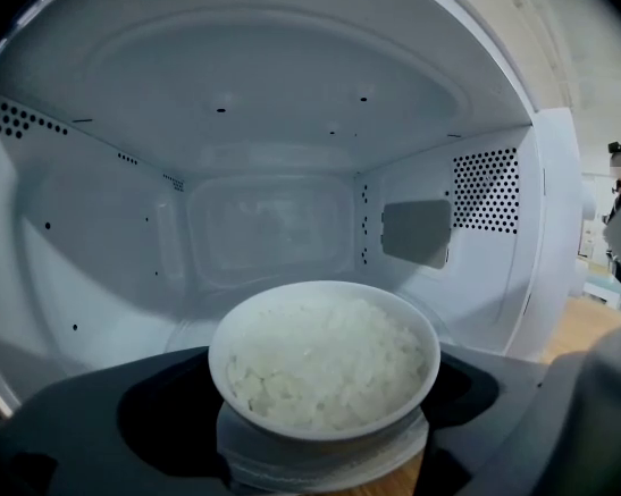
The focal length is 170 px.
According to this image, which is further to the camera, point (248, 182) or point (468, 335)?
point (248, 182)

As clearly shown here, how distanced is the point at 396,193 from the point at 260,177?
0.202 m

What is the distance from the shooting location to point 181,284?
0.684 ft

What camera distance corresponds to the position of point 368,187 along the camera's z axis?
26.6cm

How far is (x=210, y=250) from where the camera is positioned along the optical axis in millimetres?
242

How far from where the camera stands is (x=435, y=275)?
0.153 metres

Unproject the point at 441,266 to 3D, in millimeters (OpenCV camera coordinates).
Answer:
(133, 16, 147)

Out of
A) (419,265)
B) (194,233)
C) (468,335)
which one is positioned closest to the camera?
(468,335)

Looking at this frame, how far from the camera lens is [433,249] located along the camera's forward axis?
15.7cm

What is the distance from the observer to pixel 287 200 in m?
0.274

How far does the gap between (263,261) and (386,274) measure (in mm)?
190

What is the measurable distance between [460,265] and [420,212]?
0.073 metres

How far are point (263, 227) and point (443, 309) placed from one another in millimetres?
261

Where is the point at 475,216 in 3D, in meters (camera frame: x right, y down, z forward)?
(0.142, -0.031, 0.112)

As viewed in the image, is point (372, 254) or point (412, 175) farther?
point (372, 254)

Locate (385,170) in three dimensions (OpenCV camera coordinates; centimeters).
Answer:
(10.6, -11.3, 22.5)

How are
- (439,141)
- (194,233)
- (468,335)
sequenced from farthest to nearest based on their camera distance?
1. (194,233)
2. (439,141)
3. (468,335)

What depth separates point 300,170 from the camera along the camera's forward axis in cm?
25.9

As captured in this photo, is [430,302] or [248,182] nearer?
[430,302]

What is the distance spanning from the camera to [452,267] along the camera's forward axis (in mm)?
133

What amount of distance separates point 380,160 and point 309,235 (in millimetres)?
159

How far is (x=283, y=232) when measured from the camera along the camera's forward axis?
274 mm

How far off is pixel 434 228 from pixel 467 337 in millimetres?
113
